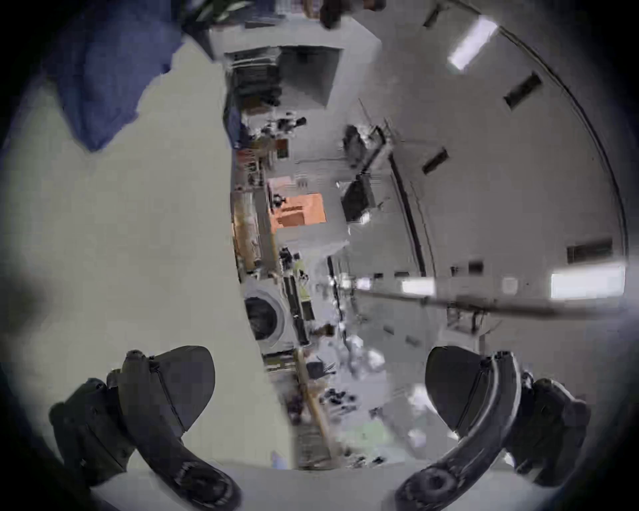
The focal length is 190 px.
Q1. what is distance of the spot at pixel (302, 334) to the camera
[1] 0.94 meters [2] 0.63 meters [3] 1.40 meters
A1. [3] 1.40 meters

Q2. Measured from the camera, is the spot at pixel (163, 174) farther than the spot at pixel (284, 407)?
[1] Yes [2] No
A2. [2] No

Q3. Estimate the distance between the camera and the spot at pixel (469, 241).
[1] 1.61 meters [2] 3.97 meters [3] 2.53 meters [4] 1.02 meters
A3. [2] 3.97 meters

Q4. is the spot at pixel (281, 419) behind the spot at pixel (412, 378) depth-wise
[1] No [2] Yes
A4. [1] No

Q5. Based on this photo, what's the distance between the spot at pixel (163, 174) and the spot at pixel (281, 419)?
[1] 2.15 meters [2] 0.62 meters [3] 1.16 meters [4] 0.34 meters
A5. [3] 1.16 meters

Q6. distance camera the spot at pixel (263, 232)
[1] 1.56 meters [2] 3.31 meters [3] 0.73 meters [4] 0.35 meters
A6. [1] 1.56 meters

